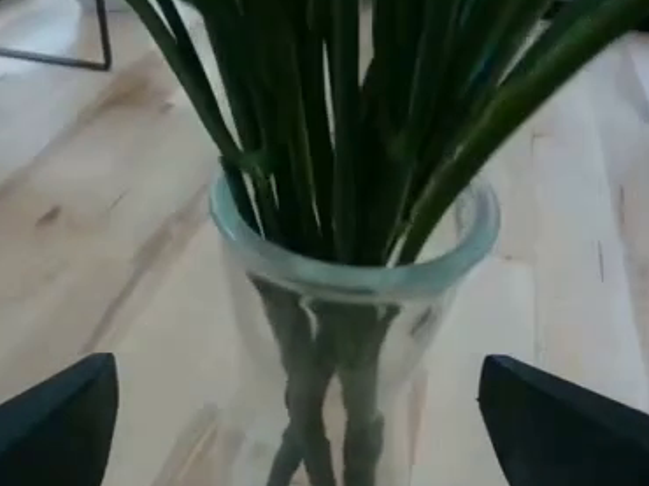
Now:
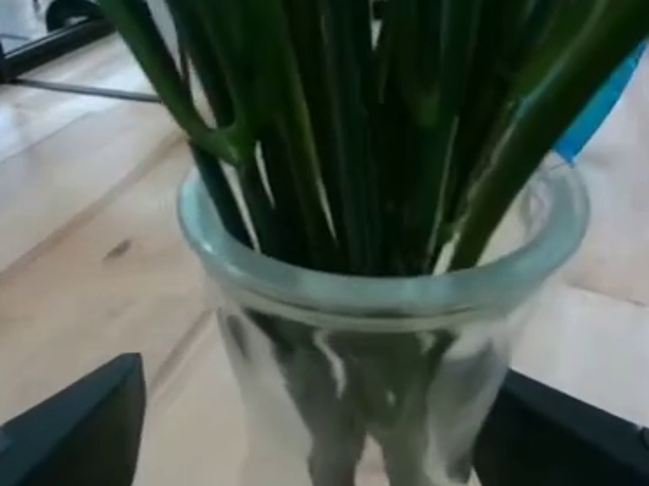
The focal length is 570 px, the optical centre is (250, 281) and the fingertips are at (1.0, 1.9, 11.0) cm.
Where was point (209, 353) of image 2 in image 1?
[149, 309]
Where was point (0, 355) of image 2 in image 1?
out of view
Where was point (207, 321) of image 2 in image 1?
[139, 282]
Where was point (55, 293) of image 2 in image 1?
out of view
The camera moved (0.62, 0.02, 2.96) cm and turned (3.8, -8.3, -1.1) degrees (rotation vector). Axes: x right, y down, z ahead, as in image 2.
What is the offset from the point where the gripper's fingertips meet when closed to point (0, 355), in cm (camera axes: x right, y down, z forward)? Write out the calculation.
Match in image 1: out of view, so can't triangulate
Depth ~ 26.2 cm
Right of the camera = (x - centre x) * depth / focal length = (0 - 250) * 26.2 / 570 = -11.5 cm
Down from the camera = (y - centre y) * depth / focal length = (355 - 281) * 26.2 / 570 = 3.4 cm
From the fingertips = (right, down, depth) - fingertips = (-11.5, 3.4, 26.2) - (1.0, 1.9, 11.0) = (-12.5, 1.5, 15.2) cm
Between the fingers? no
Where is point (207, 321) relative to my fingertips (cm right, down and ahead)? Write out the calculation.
Match in image 1: (139, 282)
Lens distortion: small
Corrected for the turn = (139, 282) rotated by (-3.8, 8.3, 1.1) degrees = (222, 318)
Parallax in x = 222 - 207 = 15 px
Pixels from centre = 222 - 250 = -28 px
Depth = (focal length * move right - pixels from centre * move ahead) / parallax = (570 * 0.62 - (-28) * 2.96) / 15 = (353.4 - (-82.88)) / 15 = 436.28 / 15 = 29.1 cm
Right of the camera = (x - centre x) * depth / focal length = (207 - 250) * 29.1 / 570 = -2.2 cm
Down from the camera = (y - centre y) * depth / focal length = (321 - 281) * 29.1 / 570 = 2.0 cm
From the fingertips = (right, down, depth) - fingertips = (-2.2, 2.0, 29.1) - (1.0, 1.9, 11.0) = (-3.2, 0.1, 18.1) cm
Between the fingers? no
